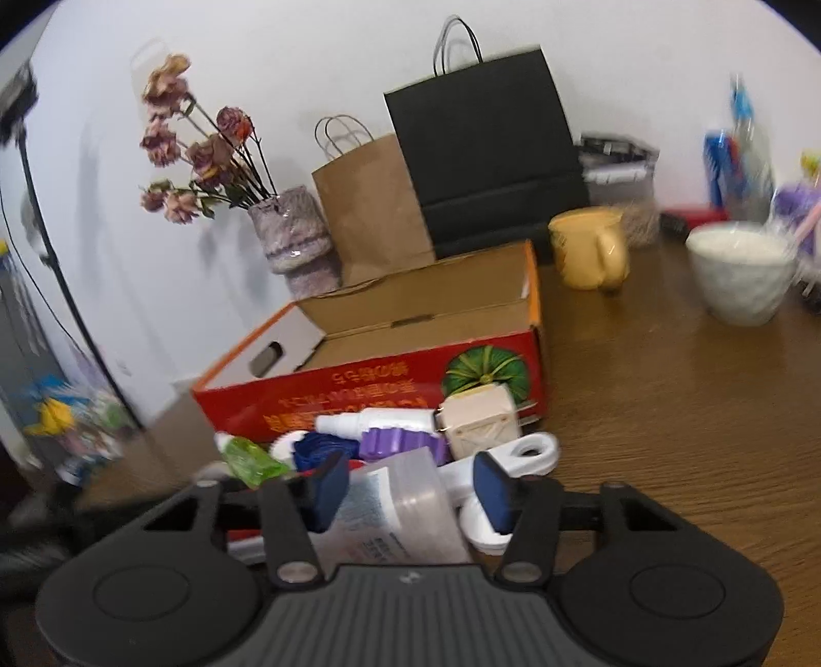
Query: Say which is more distant from the camera: the yellow mug or the black bag @ 488,149.
Result: The black bag.
Query: How long would a straight line from the brown bag @ 375,206 to the beige plug @ 480,416 be, in mm?
Result: 514 mm.
Query: Judging by the image, how wide do you think the beige plug is, in mm?
Result: 46 mm.
Query: Which is the more distant of the brown bag @ 375,206 and the beige plug?
Result: The brown bag.
